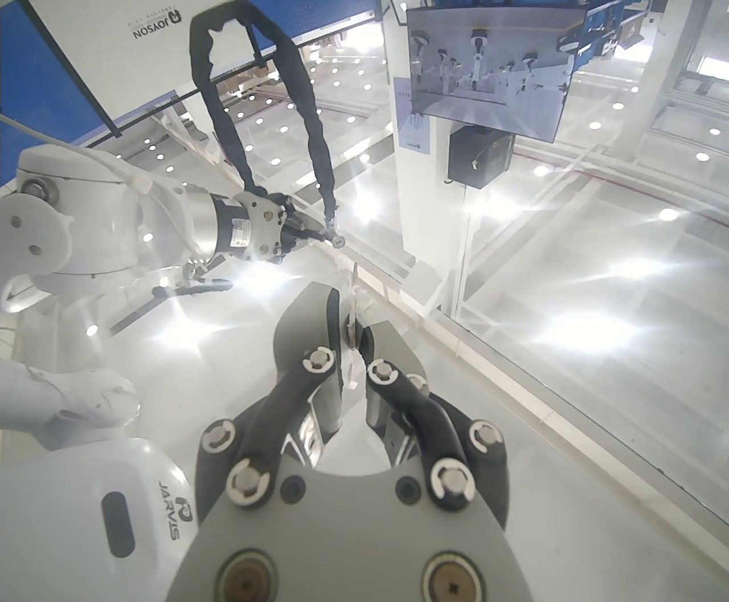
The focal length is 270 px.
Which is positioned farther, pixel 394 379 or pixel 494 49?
pixel 494 49

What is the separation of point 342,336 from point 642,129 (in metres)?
5.904

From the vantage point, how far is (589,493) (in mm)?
2882

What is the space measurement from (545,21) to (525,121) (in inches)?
25.63

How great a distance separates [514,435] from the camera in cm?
373.0

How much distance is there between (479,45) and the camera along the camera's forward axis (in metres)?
1.889

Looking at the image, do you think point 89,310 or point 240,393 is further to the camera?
point 89,310

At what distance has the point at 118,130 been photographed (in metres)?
2.060

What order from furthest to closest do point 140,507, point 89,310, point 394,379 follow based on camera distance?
point 89,310 > point 140,507 > point 394,379

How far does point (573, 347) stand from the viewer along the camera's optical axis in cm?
398.5

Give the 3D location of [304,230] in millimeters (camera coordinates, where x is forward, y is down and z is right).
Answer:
(339, -88, -61)

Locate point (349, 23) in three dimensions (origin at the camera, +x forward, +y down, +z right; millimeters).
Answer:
(2619, -2834, -45)

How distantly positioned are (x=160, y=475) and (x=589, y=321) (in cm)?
525.8

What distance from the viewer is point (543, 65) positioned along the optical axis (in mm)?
1702

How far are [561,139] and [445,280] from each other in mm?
3113

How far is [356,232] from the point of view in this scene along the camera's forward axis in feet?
20.862

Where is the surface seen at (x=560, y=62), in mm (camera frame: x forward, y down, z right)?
(1611, -1551, 1343)

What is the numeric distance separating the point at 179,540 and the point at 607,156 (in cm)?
622.9

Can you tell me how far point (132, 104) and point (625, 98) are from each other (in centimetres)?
593.7

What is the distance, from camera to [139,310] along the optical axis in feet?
15.876

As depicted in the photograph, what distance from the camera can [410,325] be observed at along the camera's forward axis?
5807 millimetres

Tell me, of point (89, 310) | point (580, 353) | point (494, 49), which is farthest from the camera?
point (89, 310)

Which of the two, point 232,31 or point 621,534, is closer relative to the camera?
point 232,31
